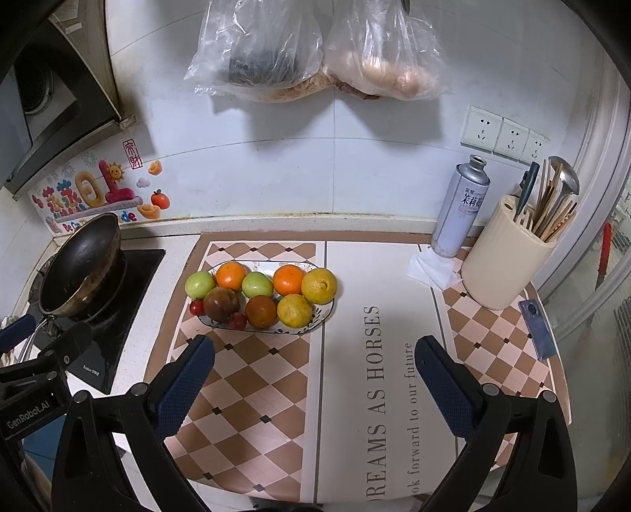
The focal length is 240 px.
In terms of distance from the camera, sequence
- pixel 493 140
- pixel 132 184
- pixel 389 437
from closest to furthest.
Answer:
pixel 389 437
pixel 493 140
pixel 132 184

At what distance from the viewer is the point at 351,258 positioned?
529 mm

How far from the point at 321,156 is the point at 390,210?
20.8 centimetres

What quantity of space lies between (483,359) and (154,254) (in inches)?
31.75

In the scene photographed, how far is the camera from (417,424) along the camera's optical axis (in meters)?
0.300

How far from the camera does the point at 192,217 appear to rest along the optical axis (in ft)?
1.898

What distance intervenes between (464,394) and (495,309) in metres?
0.490

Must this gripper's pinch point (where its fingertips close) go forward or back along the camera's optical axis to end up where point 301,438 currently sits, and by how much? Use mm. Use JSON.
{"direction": "forward", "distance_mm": 170}

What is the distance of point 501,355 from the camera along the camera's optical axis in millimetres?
352

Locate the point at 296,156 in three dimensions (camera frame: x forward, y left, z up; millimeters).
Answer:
(449, 34, 222)

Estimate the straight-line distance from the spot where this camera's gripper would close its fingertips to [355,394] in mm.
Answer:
277

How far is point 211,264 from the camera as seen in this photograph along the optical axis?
52.8cm

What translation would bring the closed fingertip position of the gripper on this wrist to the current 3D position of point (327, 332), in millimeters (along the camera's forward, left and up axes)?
(289, -24, -77)

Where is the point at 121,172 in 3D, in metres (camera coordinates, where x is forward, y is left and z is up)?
(0.447, 0.499, 0.247)

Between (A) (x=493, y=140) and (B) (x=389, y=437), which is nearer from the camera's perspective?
(B) (x=389, y=437)

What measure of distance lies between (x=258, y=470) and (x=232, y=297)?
297 millimetres

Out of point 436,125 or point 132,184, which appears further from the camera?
point 132,184

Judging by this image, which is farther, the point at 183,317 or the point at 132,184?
the point at 132,184

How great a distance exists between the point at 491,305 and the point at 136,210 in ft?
3.046

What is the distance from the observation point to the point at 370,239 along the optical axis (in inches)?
22.26

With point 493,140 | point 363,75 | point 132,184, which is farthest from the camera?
point 132,184

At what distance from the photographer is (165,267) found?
0.530m

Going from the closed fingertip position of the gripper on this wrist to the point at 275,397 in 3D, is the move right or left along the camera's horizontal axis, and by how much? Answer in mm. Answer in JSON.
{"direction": "left", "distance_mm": 62}

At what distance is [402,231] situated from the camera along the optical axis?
575mm

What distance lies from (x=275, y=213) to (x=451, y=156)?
42.3cm

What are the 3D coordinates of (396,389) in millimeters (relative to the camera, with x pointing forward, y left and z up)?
(343, -134, -197)

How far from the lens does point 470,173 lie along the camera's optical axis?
37.1cm
